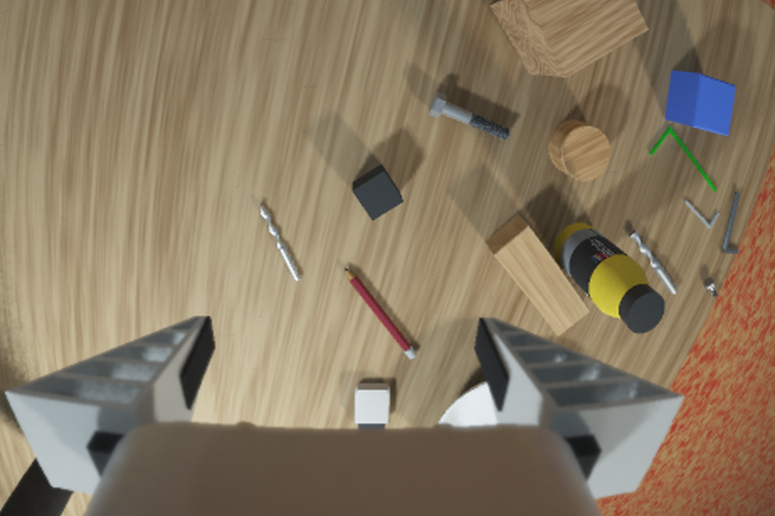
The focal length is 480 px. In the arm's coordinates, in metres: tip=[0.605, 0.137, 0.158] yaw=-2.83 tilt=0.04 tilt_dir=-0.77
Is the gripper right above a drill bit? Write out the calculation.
Drill bit: pixel (281, 244)
Going straight down, the gripper lands at: (351, 168)
Offset right in the picture ≈ -0.055 m
Offset up in the picture ≈ -0.061 m
Picture right, in the arm's axes = (cos(yaw), sin(yaw)) = (cos(-2.83), sin(-2.83)) = (-0.952, -0.307)
Picture up, in the arm's axes = (-sin(yaw), cos(yaw)) = (0.307, -0.952)
Move = offset right × picture right + offset up × picture up = -0.055 × (-0.952, -0.307) + (-0.061) × (0.307, -0.952) = (0.034, 0.075) m
New position = tip + move = (0.605, 0.137) + (0.034, 0.075) = (0.639, 0.212) m
Length of the move = √(0.034² + 0.075²) = 0.082 m
Lined up (within 0.02 m)? 0.082 ≥ 0.02, so no
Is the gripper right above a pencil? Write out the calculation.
Pencil: pixel (380, 313)
Going straight down, the gripper lands at: (351, 168)
Offset right in the picture ≈ 0.025 m
Offset up in the picture ≈ -0.119 m
Picture right, in the arm's axes = (cos(yaw), sin(yaw)) = (cos(-2.83), sin(-2.83)) = (-0.952, -0.307)
Picture up, in the arm's axes = (-sin(yaw), cos(yaw)) = (0.307, -0.952)
Move = offset right × picture right + offset up × picture up = 0.025 × (-0.952, -0.307) + (-0.119) × (0.307, -0.952) = (-0.060, 0.106) m
New position = tip + move = (0.605, 0.137) + (-0.060, 0.106) = (0.545, 0.243) m
Length of the move = √((-0.060)² + 0.106²) = 0.122 m
Lined up (within 0.02 m)? 0.122 ≥ 0.02, so no
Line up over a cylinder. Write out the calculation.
Cylinder: pixel (579, 150)
Going straight down, the gripper lands at: (351, 168)
Offset right in the picture ≈ 0.167 m
Offset up in the picture ≈ 0.025 m
Picture right, in the arm's axes = (cos(yaw), sin(yaw)) = (cos(-2.83), sin(-2.83)) = (-0.952, -0.307)
Picture up, in the arm's axes = (-sin(yaw), cos(yaw)) = (0.307, -0.952)
Move = offset right × picture right + offset up × picture up = 0.167 × (-0.952, -0.307) + 0.025 × (0.307, -0.952) = (-0.151, -0.075) m
New position = tip + move = (0.605, 0.137) + (-0.151, -0.075) = (0.454, 0.062) m
Length of the move = √((-0.151)² + (-0.075)²) = 0.169 m
Lined up before the move (within 0.02 m)? 0.169 ≥ 0.02, so no
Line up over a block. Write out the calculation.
Block: pixel (377, 192)
Going straight down, the gripper lands at: (351, 168)
Offset right in the picture ≈ 0.018 m
Offset up in the picture ≈ -0.012 m
Picture right, in the arm's axes = (cos(yaw), sin(yaw)) = (cos(-2.83), sin(-2.83)) = (-0.952, -0.307)
Picture up, in the arm's axes = (-sin(yaw), cos(yaw)) = (0.307, -0.952)
Move = offset right × picture right + offset up × picture up = 0.018 × (-0.952, -0.307) + (-0.012) × (0.307, -0.952) = (-0.021, 0.006) m
New position = tip + move = (0.605, 0.137) + (-0.021, 0.006) = (0.584, 0.143) m
Length of the move = √((-0.021)² + 0.006²) = 0.022 m
Lined up before the move (within 0.02 m)? 0.022 ≥ 0.02, so no
